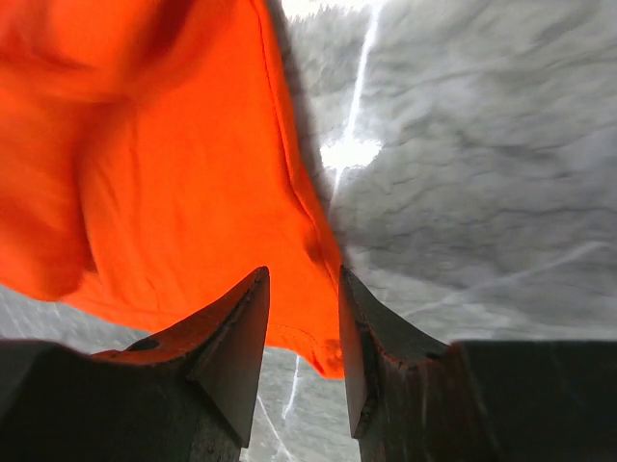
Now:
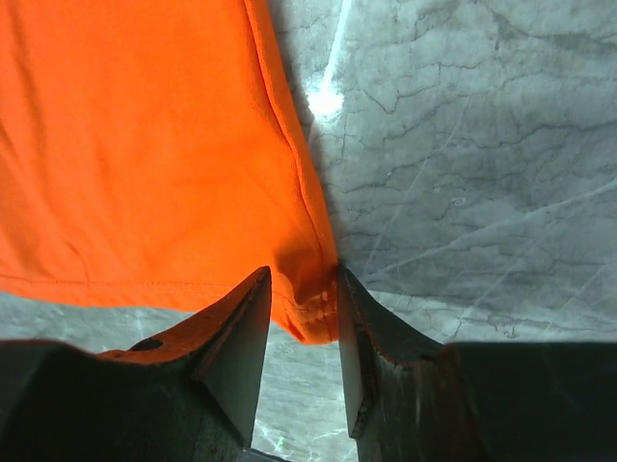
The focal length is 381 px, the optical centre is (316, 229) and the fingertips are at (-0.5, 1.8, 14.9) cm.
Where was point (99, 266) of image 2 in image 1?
[168, 299]
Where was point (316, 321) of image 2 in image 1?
[335, 359]
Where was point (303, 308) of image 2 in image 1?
[324, 346]
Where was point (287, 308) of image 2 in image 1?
[313, 346]
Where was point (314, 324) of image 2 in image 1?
[334, 361]
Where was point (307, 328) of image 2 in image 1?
[327, 364]
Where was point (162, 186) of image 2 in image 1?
[218, 240]
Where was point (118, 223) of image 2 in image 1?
[185, 266]
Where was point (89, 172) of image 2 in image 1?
[169, 225]
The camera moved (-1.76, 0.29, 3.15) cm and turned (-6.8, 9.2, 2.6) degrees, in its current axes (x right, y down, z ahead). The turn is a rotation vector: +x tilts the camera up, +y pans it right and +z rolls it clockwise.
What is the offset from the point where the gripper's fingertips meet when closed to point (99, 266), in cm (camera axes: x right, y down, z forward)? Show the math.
Same point in image 1: (168, 299)
Lens distortion: small
Without the rotation = (168, 299) rotated by (6.8, -9.2, -2.6) degrees = (98, 265)
Parallax in x = 98 − 99 = -1 px, too small to triangulate
Estimated depth ≈ 20.8 cm
Right of the camera ≈ -12.0 cm
Down from the camera ≈ 2.0 cm
From the fingertips = (right, down, depth) − fingertips = (-12.0, 2.0, 20.8) − (-0.5, 1.8, 14.9) = (-11.5, 0.2, 5.9) cm
If I closed now, would that point be between the fingertips? no
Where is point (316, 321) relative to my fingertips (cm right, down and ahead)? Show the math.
Same point in image 1: (335, 359)
Lens distortion: small
Without the rotation = (335, 359) rotated by (6.8, -9.2, -2.6) degrees = (279, 311)
Parallax in x = 279 − 316 = -37 px
Pixels from centre = 279 − 316 = -37 px
Depth = (focal length × move right − pixels from centre × move ahead) / parallax = (381 × (-1.76) − (-37) × 3.15) / (-37) = (-670.56 − (-116.55)) / (-37) = -554.01 / (-37) = 15.0 cm
Right of the camera = (x − centre x) × depth / focal length = (316 − 316) × 15.0 / 381 = 0.0 cm
Down from the camera = (y − centre y) × depth / focal length = (321 − 229) × 15.0 / 381 = 3.6 cm
From the fingertips = (right, down, depth) − fingertips = (0.0, 3.6, 15.0) − (-0.5, 1.8, 14.9) = (0.5, 1.8, 0.1) cm
If I closed now, would that point be between the fingertips? maybe
